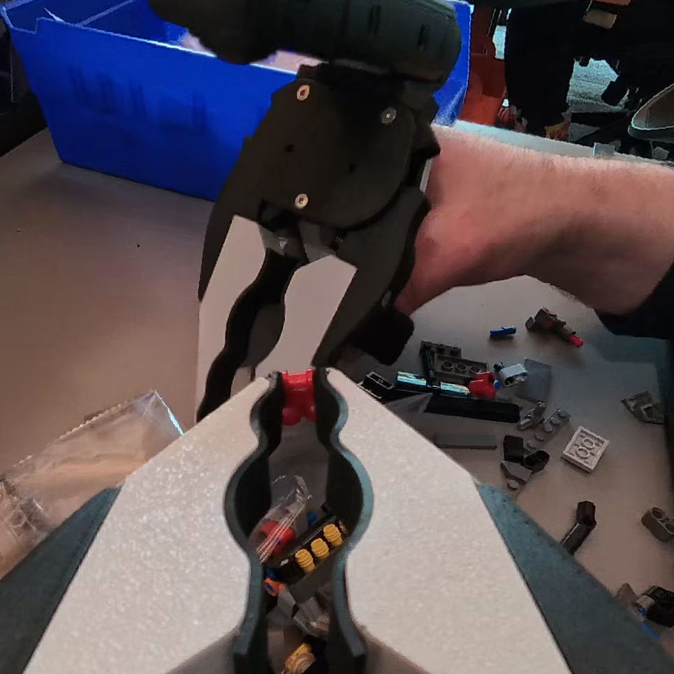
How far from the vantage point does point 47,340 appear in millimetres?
316

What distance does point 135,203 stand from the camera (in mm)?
435

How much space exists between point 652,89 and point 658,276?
5.489 ft

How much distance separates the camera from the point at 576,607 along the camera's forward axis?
71 millimetres

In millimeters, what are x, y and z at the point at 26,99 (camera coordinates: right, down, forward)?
(-259, -187, 490)

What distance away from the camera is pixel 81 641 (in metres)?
0.06

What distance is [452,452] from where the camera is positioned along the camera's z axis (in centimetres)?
28.8

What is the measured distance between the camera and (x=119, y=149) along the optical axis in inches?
17.41

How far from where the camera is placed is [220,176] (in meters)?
0.43

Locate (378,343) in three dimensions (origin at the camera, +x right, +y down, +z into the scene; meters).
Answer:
(0.016, 0.006, 0.243)

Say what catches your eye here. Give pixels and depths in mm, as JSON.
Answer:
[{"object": "blue bin", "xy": [139, 92], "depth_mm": 403}, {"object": "table", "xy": [631, 541], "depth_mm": 260}, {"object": "small red Lego connector", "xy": [297, 402], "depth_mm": 144}]

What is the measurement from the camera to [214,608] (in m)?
0.07
